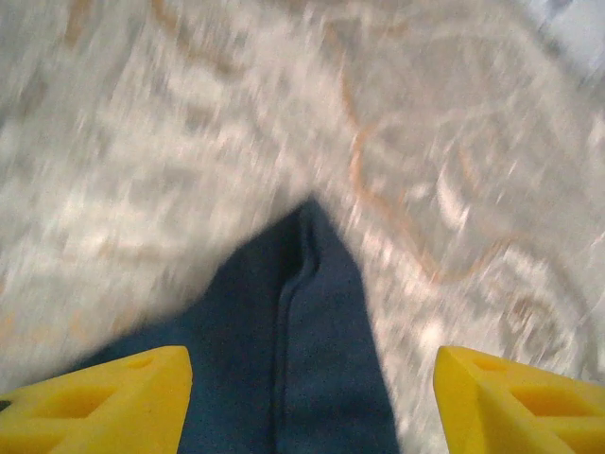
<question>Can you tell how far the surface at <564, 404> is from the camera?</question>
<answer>The surface at <564, 404> sits about 2.6 in away.</answer>
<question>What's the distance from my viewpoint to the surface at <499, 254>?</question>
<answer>Maybe 7.9 in.</answer>
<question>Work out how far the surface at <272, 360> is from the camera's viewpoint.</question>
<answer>It's roughly 6.3 in from the lens.</answer>
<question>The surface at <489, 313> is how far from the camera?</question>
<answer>It's 7.9 in away.</answer>
